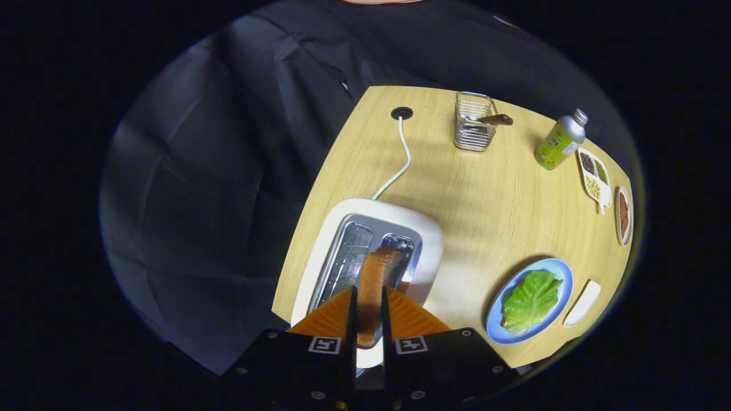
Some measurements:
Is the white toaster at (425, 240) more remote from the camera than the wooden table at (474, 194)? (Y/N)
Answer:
N.
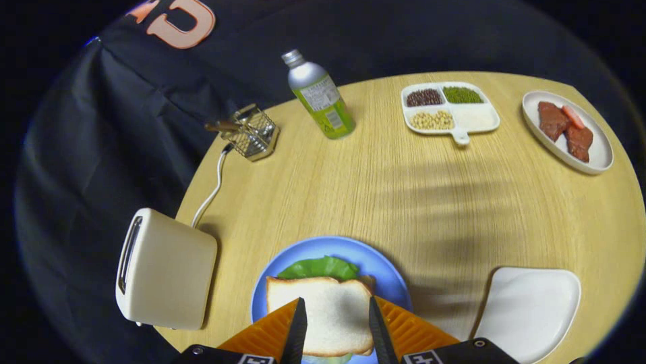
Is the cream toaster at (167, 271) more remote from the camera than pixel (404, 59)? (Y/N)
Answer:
N.
